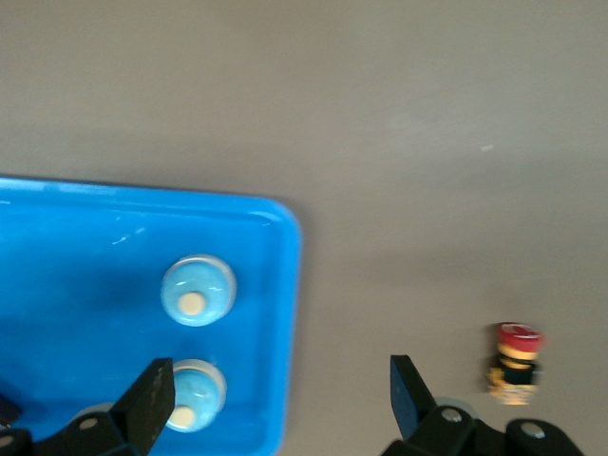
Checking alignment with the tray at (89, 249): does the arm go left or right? left
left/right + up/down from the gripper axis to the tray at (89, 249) left: 7.3 in, up: 0.9 in
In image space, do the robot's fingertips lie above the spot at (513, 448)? yep
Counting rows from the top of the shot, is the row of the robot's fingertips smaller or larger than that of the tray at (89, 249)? larger
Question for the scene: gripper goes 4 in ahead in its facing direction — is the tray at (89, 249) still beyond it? yep
